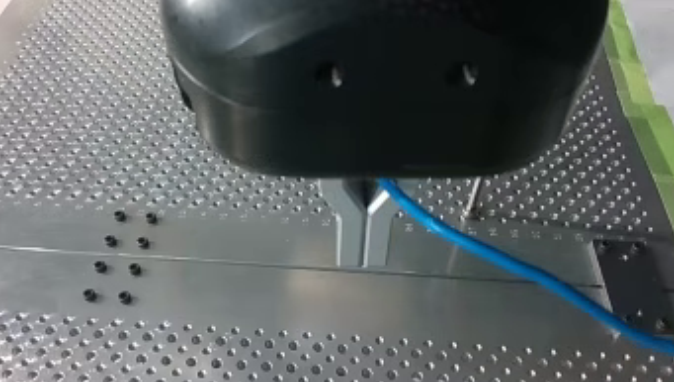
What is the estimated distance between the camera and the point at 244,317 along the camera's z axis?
0.500 m

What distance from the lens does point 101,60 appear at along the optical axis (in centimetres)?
74.1

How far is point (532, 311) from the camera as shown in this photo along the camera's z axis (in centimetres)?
51.8

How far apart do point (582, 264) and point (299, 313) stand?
0.264 m

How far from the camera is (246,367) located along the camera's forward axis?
473 mm

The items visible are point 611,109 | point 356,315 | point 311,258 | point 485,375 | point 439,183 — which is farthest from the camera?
point 611,109

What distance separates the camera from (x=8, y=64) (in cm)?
72.7

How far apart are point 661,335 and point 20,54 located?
758 mm

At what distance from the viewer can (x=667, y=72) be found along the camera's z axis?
0.773 metres

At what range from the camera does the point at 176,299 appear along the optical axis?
50.9 centimetres

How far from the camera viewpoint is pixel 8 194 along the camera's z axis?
1.912 ft

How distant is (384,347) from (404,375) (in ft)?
0.092

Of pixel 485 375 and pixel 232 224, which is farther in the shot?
pixel 232 224

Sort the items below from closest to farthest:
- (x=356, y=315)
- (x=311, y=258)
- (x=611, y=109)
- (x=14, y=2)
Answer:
1. (x=356, y=315)
2. (x=311, y=258)
3. (x=611, y=109)
4. (x=14, y=2)

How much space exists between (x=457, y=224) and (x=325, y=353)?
190 millimetres

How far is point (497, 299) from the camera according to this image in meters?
0.524

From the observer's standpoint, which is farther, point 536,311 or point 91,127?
point 91,127

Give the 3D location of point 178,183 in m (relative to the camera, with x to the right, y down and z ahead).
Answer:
(-0.160, -0.008, 0.604)

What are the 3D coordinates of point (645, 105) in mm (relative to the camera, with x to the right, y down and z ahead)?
(359, -98, 720)

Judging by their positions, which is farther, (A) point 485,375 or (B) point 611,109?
(B) point 611,109

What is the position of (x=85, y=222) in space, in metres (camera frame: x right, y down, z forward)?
(-0.238, 0.030, 0.563)

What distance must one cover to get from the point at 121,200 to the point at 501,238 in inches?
14.50

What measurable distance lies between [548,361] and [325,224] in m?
0.228
